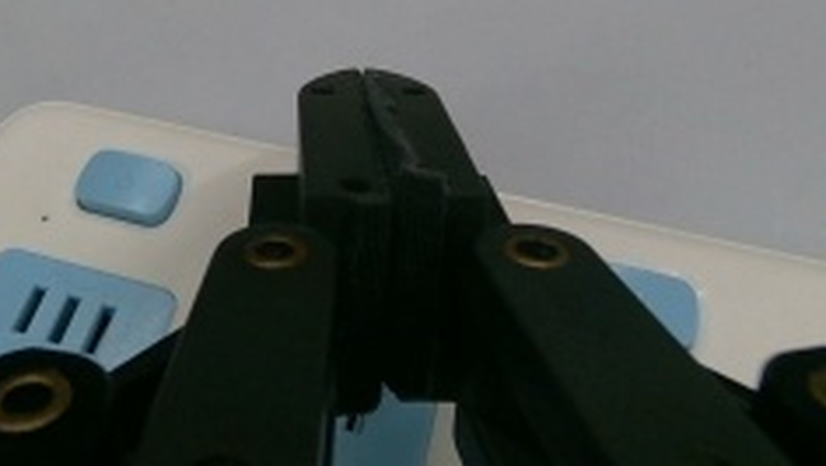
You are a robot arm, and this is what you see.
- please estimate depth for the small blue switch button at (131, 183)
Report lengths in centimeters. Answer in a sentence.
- From the lens, the small blue switch button at (131, 183) is about 13.3 centimeters away.
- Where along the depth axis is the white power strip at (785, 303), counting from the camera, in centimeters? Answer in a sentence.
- The camera is separated from the white power strip at (785, 303) by 11.3 centimeters.
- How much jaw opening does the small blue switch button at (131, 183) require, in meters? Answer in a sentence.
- The small blue switch button at (131, 183) has a width of 0.012 meters.
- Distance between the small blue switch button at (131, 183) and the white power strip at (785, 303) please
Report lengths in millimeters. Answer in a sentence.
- The actual distance between the small blue switch button at (131, 183) and the white power strip at (785, 303) is close to 105 millimeters.
